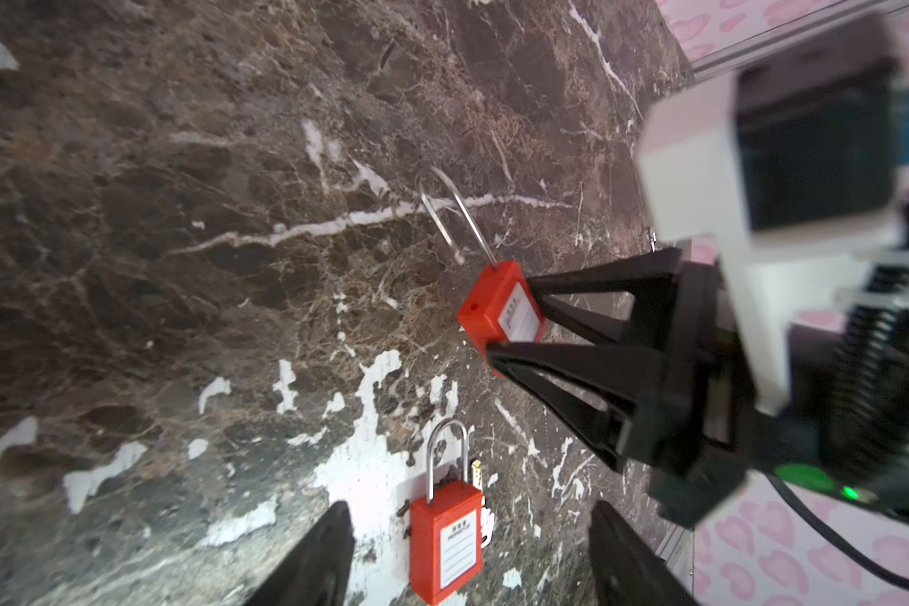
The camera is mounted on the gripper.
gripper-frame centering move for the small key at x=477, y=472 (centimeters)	right 0.8 and down 9.9
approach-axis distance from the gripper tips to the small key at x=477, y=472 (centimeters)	10.3
